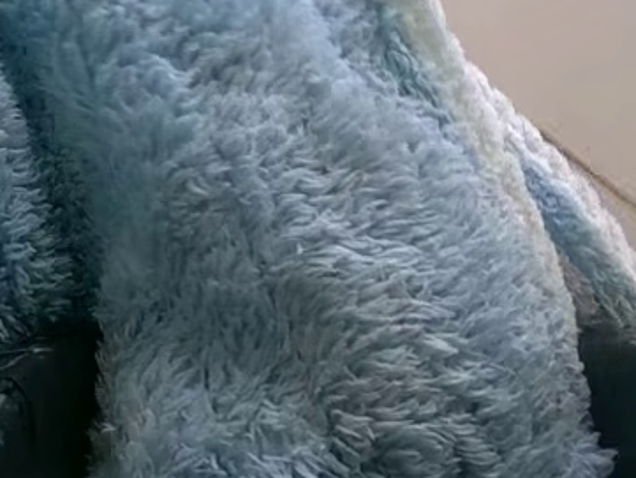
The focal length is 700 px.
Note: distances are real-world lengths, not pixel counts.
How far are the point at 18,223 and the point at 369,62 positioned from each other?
0.04 meters

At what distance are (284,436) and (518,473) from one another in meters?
0.03

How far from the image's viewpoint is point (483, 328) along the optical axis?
77mm

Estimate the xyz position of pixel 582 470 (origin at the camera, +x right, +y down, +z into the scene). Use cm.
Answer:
(3.0, 2.6, 8.0)

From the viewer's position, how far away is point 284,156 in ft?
0.25

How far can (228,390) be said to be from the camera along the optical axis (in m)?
0.07

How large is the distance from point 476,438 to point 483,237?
0.072 feet

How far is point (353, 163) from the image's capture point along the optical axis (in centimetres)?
7.7

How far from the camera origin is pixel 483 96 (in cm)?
8.5

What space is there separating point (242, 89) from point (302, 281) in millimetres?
22

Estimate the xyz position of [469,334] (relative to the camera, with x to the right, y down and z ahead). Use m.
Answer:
(0.016, 0.010, 0.076)

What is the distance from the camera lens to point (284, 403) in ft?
0.24

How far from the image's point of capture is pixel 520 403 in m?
0.08

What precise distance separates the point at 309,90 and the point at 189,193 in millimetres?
18

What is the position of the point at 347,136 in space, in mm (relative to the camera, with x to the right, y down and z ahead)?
(3, -11, 78)

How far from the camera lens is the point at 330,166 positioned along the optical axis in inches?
3.02

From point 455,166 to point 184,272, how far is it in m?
0.03

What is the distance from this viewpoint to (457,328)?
75 mm
